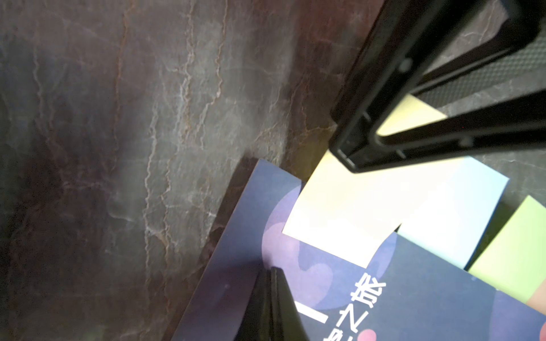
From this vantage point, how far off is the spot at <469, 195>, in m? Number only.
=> 0.11
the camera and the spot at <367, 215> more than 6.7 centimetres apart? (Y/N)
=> Y.
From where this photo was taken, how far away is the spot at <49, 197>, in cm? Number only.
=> 9
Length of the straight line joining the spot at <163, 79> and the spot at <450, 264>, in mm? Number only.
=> 182
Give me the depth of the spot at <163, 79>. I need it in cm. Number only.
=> 10
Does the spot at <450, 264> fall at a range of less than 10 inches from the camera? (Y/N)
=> Y.
